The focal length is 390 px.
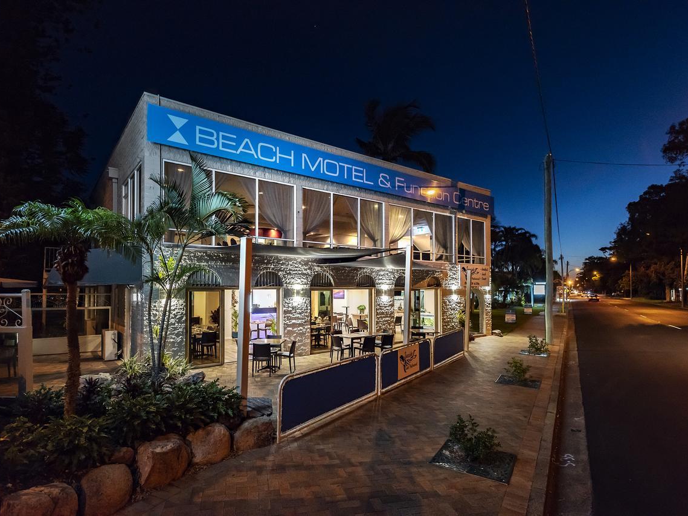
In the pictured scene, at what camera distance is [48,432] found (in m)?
3.91

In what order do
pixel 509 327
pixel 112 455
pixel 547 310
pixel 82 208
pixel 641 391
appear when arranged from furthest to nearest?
pixel 509 327, pixel 547 310, pixel 641 391, pixel 82 208, pixel 112 455

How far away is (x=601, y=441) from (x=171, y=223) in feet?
27.2

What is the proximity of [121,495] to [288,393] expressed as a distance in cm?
216

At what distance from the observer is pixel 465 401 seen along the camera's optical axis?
289 inches

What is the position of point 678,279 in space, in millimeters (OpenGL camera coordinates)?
(37201, -2371, -44517)

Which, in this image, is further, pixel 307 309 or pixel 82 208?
pixel 307 309

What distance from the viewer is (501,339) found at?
1610 cm

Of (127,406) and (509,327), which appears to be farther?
(509,327)

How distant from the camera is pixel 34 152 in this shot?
1954 centimetres

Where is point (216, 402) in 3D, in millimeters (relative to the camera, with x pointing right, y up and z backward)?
(-1706, -1919, -5081)

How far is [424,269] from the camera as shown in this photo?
15.6m

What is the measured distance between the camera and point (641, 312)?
32926 millimetres

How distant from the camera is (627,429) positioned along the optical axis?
20.4 ft

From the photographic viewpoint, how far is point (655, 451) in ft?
17.6

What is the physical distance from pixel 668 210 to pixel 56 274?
148 ft

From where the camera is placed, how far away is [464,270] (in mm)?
14461

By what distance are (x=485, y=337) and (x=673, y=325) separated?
11.9 metres

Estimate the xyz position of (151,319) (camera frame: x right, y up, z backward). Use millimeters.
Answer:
(-4619, -1482, -9082)

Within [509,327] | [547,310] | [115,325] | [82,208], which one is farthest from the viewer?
[509,327]

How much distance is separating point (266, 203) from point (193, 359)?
4.90m

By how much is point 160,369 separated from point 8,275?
52.7 ft

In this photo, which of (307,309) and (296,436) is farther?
(307,309)
